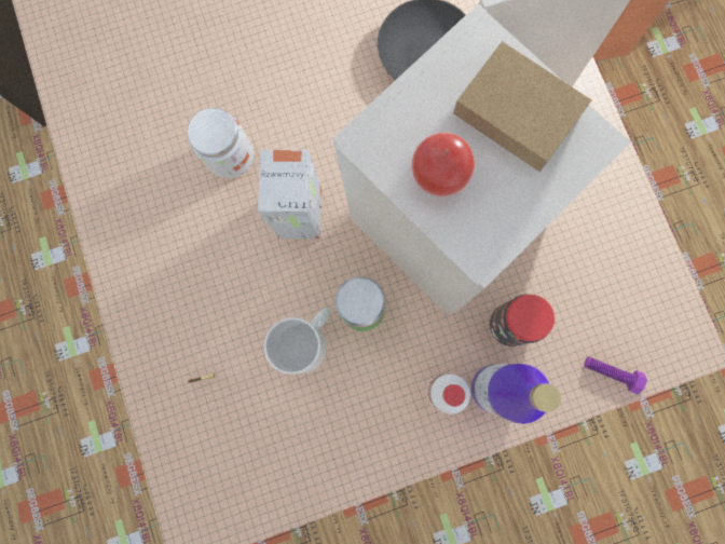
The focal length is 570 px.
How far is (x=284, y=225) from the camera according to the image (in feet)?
2.854

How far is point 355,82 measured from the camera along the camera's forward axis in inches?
39.55

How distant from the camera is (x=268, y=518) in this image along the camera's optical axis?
887mm

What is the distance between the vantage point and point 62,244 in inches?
71.16

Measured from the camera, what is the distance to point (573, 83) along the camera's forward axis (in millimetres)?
972

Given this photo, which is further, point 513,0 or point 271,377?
point 271,377

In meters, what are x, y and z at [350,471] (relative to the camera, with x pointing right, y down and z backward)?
(-0.019, 0.313, -0.894)

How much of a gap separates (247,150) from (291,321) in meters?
0.295

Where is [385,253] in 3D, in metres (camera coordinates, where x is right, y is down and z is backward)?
(0.039, -0.031, -0.943)

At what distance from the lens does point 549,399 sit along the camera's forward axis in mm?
609

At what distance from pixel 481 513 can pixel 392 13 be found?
1.337 metres

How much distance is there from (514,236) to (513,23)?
0.294 metres

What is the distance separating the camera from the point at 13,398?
5.681ft

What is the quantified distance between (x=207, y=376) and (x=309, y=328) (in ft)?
0.585

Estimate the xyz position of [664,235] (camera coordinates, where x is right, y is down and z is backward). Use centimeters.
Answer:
(50.2, -6.0, -93.7)

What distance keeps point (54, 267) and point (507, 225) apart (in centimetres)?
161.9

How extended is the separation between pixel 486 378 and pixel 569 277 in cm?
25.6

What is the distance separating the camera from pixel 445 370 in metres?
0.914

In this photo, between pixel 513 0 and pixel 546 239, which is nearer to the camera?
pixel 513 0

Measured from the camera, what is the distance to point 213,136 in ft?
2.896
